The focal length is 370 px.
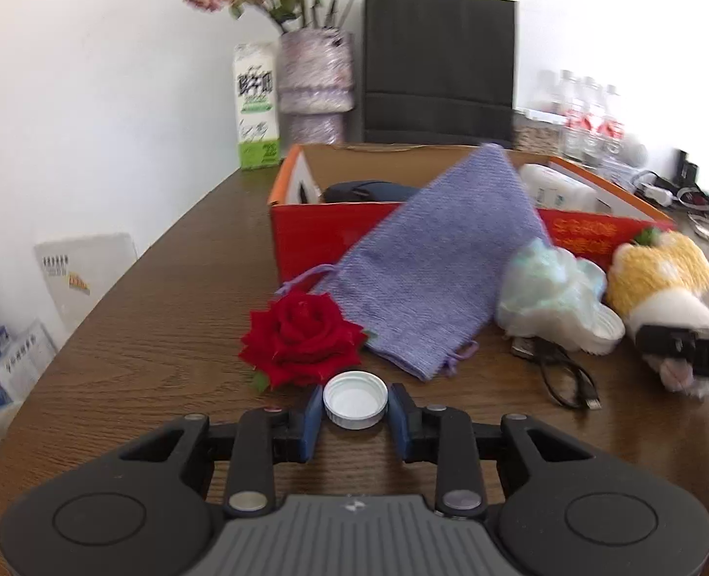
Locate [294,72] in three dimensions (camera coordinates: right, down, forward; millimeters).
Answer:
(-98, -353, 518)

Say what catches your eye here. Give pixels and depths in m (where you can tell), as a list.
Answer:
- black cable (564,373)
- purple knitted pouch (434,265): 0.214 m
- white bottle cap (356,405): 0.158 m
- red fabric rose (303,340): 0.173 m

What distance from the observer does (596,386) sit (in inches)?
6.79

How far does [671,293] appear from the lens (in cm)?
16.5

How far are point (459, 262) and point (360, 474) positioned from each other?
0.134 metres

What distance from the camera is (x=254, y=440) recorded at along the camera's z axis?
3.21 inches

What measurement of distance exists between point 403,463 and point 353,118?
60.6 centimetres

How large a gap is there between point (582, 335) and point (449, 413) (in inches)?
4.84

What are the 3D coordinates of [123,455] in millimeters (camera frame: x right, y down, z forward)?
(-56, 40, 69)

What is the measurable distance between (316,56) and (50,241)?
36.14 inches

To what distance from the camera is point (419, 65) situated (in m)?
0.517

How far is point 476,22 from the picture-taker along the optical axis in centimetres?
46.7

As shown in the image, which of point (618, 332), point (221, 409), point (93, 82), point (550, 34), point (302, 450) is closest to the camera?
point (302, 450)

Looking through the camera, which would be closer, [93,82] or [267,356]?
[267,356]

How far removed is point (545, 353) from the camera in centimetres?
19.2

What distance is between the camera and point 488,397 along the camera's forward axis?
0.570 feet

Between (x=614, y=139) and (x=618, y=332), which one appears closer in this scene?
(x=618, y=332)

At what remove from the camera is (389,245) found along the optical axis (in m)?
0.207
